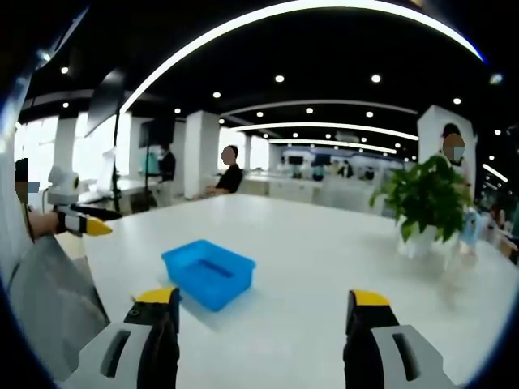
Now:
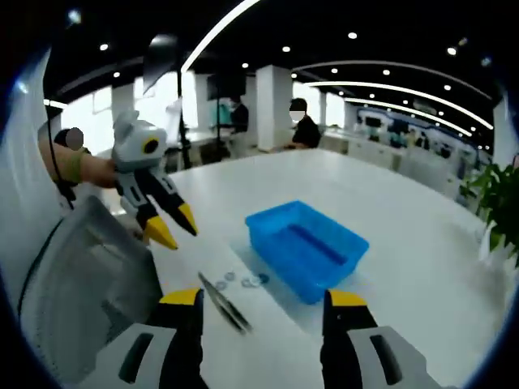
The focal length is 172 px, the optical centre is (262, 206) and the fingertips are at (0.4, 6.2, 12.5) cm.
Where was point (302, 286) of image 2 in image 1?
[204, 297]
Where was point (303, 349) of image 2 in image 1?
[214, 344]
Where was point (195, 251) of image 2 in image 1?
[126, 281]
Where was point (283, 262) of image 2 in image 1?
[192, 284]
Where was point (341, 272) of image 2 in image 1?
[235, 285]
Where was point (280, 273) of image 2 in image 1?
[191, 293]
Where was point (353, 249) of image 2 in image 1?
[240, 267]
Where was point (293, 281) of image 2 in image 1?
[200, 296]
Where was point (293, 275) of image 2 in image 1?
[200, 292]
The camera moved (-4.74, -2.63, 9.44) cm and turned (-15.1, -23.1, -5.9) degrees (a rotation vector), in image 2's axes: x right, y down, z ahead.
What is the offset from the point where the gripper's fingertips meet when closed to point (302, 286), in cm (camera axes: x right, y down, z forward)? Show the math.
Match in image 1: (204, 297)
Lens distortion: too large to triangulate
Estimated depth ≈ 19.1 cm
Right of the camera ≈ 4.9 cm
Down from the camera ≈ 9.8 cm
From the fingertips = (right, down, depth) - fingertips = (4.9, 9.8, 19.1) - (0.4, 6.2, 12.5) = (4.5, 3.6, 6.6) cm
Is that point where the fingertips would close? no
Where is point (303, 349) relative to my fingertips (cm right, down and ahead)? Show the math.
Match in image 1: (214, 344)
Lens distortion: too large to triangulate
Estimated depth ≈ 13.7 cm
Right of the camera ≈ 4.6 cm
Down from the camera ≈ 15.9 cm
From the fingertips = (right, down, depth) - fingertips = (4.6, 15.9, 13.7) - (0.4, 6.2, 12.5) = (4.2, 9.7, 1.2) cm
Is that point where the fingertips would close? no
